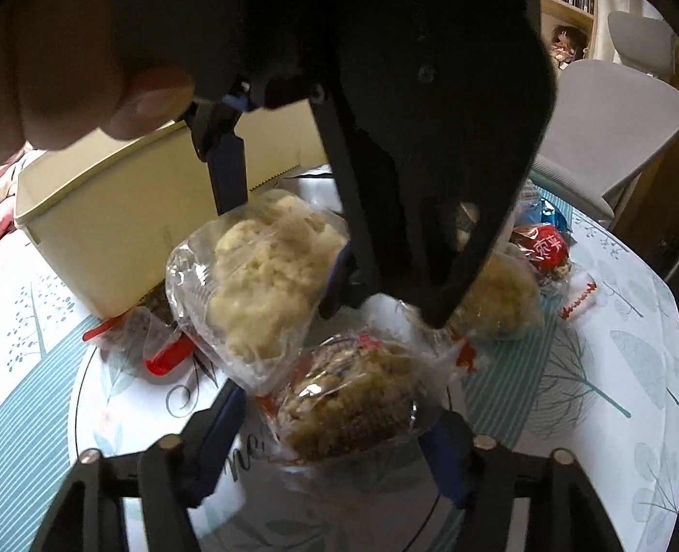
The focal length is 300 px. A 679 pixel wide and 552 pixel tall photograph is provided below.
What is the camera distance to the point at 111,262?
11.7cm

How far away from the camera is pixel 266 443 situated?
10.7cm

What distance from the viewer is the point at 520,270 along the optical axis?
5.63 inches

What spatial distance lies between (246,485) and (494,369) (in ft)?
0.440

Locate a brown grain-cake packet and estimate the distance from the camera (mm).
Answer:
(349, 406), 86 mm

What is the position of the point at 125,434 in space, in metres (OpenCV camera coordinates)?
(-0.103, 0.073, 0.099)

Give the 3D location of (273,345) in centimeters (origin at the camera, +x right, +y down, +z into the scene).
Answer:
(-2.2, 2.3, 9.5)

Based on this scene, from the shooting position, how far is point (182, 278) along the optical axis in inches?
3.95

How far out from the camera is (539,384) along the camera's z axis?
0.131 metres

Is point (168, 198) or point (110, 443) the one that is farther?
point (168, 198)

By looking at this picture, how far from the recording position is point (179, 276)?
0.100 m

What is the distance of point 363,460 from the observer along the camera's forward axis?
0.104 metres

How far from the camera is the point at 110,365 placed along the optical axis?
122 mm

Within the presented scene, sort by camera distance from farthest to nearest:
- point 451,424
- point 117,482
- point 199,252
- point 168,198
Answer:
point 168,198
point 199,252
point 451,424
point 117,482

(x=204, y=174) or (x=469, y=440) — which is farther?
(x=204, y=174)

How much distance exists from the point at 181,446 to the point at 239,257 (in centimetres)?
7.1

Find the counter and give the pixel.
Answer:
(614, 406)

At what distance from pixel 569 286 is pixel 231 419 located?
247mm

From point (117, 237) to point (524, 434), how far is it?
0.225 meters
